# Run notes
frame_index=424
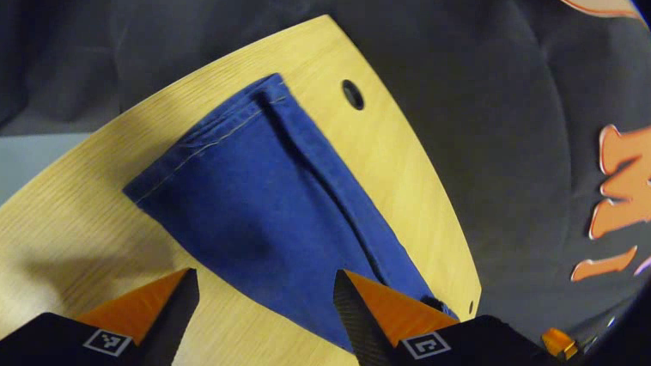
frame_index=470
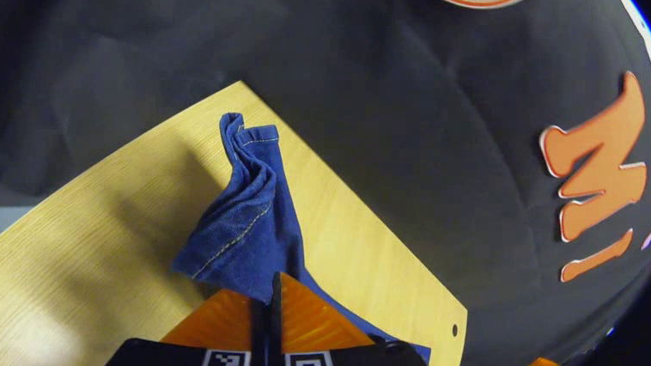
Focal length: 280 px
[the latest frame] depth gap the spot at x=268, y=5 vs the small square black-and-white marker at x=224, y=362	33.0 centimetres
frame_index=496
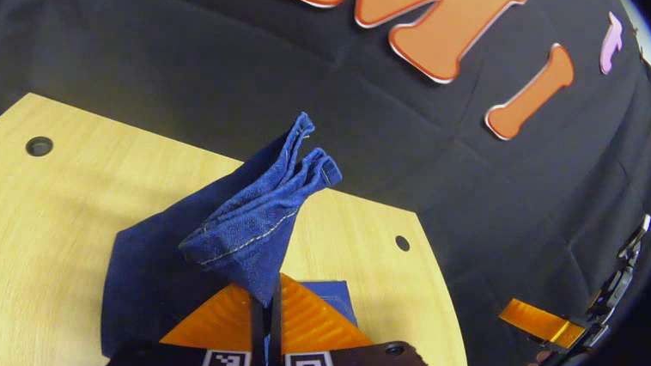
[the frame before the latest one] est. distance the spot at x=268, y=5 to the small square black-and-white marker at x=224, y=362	53.9 centimetres
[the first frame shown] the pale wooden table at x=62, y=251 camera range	9.7 centimetres
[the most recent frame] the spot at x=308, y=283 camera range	49.7 centimetres
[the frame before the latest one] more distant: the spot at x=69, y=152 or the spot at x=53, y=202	The spot at x=69, y=152
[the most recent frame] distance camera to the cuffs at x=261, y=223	12.1 centimetres
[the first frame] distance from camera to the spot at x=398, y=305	11.3 centimetres
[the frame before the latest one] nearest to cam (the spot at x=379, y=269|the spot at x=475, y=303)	The spot at x=379, y=269
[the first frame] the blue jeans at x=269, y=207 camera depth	22.2 centimetres
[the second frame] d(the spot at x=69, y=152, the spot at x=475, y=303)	141.7 centimetres
